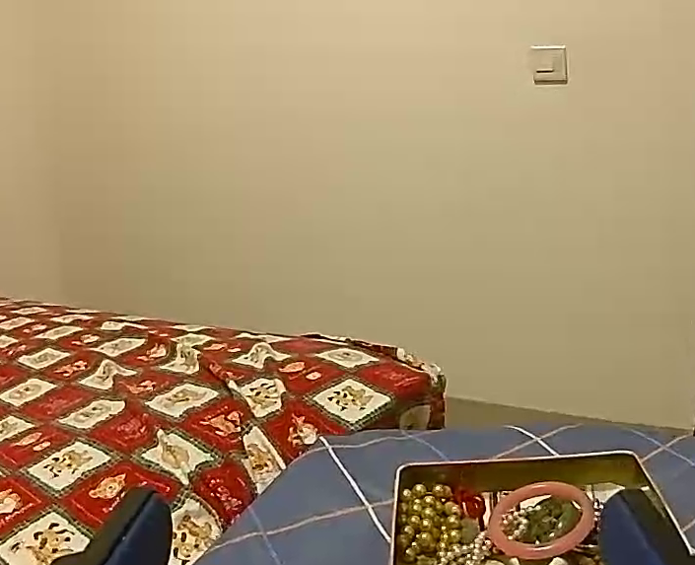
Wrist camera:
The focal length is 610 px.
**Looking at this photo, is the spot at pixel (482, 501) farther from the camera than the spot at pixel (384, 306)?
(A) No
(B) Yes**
A

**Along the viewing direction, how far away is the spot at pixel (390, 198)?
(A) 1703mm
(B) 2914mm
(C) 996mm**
A

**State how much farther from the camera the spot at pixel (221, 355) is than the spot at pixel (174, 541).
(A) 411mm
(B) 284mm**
A

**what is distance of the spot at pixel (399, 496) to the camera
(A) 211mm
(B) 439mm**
B

